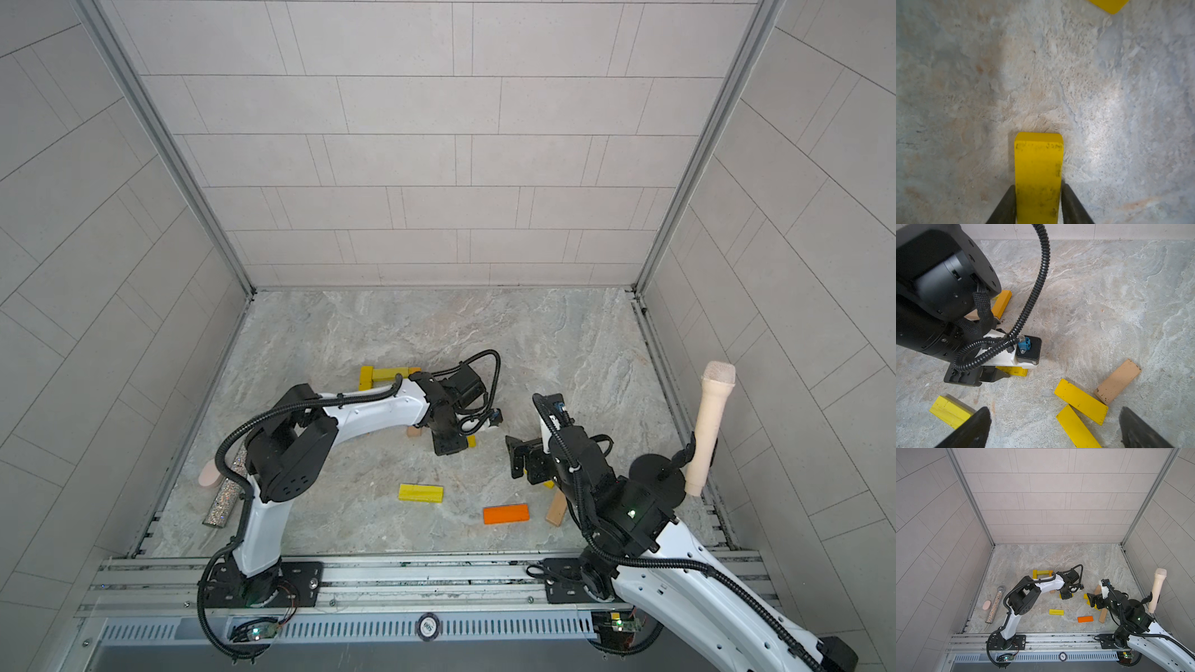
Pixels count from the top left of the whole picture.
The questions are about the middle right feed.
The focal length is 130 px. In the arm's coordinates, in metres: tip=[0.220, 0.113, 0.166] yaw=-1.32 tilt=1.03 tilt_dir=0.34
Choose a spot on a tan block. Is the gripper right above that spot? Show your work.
Tan block: pixel (1118, 382)
Spot straight below the gripper: (1065, 420)
Offset right in the picture ≈ 0.096 m
Offset up in the picture ≈ 0.055 m
Picture right, in the arm's axes = (cos(yaw), sin(yaw)) = (cos(-1.32), sin(-1.32)) = (0.248, -0.969)
Picture up, in the arm's axes = (-sin(yaw), cos(yaw)) = (0.969, 0.248)
Move = offset right × picture right + offset up × picture up = 0.096 × (0.248, -0.969) + 0.055 × (0.969, 0.248) = (0.077, -0.079) m
Target = tip + move = (0.220, 0.113) + (0.077, -0.079) = (0.297, 0.034) m
Distance to move = √(0.077² + (-0.079)²) = 0.110 m
Lined up (within 0.02 m)? 0.110 ≥ 0.02, so no
